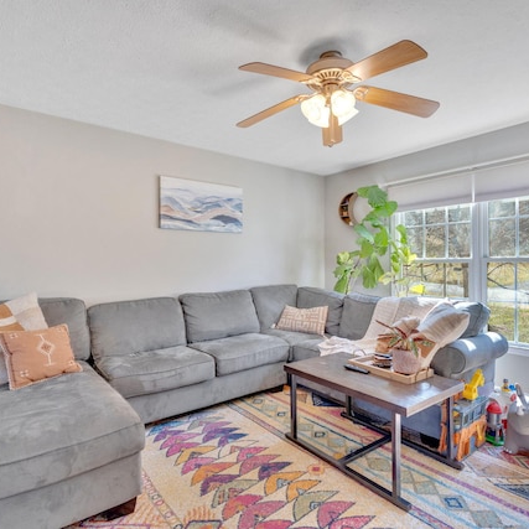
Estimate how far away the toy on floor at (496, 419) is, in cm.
222.5
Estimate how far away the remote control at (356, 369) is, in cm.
214.7
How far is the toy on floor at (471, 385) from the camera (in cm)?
217.2
